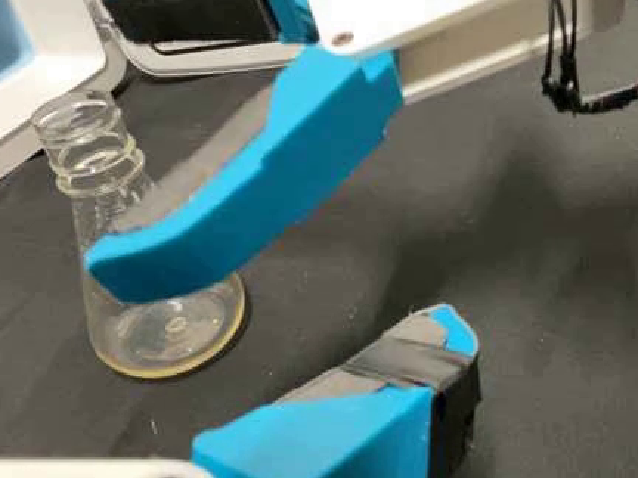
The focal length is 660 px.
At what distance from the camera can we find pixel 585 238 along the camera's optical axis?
1.249ft

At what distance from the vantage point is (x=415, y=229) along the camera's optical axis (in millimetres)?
414

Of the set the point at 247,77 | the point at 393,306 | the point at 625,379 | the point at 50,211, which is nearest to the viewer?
the point at 625,379

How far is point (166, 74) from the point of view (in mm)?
656

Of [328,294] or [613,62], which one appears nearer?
[328,294]

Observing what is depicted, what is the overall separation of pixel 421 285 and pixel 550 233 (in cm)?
8.6

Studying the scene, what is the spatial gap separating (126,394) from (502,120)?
329mm

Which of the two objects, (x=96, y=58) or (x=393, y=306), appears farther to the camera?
(x=96, y=58)

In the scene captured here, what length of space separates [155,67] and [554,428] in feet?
1.670

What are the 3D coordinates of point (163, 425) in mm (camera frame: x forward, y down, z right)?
(330, 93, -77)

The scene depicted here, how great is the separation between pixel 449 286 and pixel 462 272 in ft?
0.047

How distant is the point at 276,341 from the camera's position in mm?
361

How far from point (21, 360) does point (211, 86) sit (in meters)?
0.334

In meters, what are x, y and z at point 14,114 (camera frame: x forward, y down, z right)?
(0.587, -0.106, -0.259)

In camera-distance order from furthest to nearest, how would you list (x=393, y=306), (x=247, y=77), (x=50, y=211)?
(x=247, y=77), (x=50, y=211), (x=393, y=306)

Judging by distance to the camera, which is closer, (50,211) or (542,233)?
(542,233)

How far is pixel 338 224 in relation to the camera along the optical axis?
432 millimetres

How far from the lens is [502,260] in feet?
1.242

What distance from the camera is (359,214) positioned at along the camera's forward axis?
0.436 metres

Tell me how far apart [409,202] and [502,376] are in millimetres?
154

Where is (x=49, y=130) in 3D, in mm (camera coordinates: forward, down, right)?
(272, -43, -106)

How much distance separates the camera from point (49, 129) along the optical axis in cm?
27.2

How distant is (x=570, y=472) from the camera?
271mm
